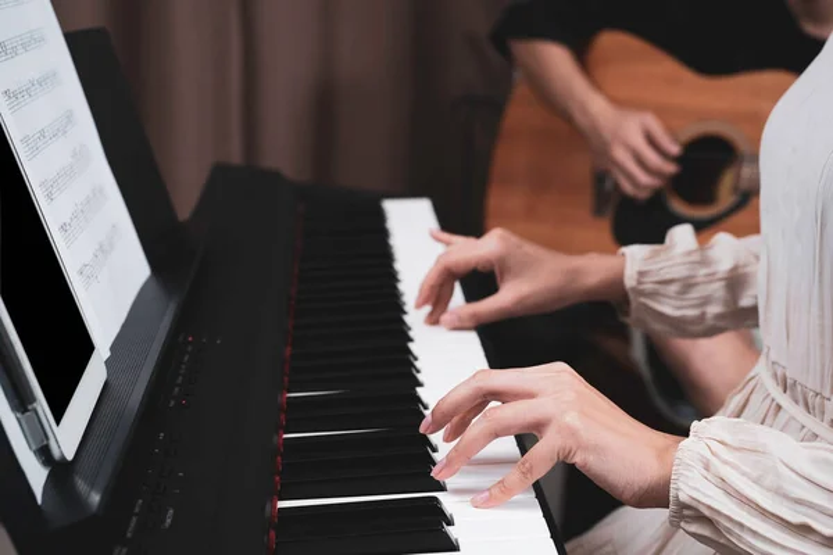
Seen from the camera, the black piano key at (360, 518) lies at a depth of 82.3 cm.
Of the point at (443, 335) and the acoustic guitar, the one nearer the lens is the point at (443, 335).
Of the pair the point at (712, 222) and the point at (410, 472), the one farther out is the point at (712, 222).
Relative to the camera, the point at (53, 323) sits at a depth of 80.6 cm.
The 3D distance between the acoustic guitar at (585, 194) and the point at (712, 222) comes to 15.3 cm.
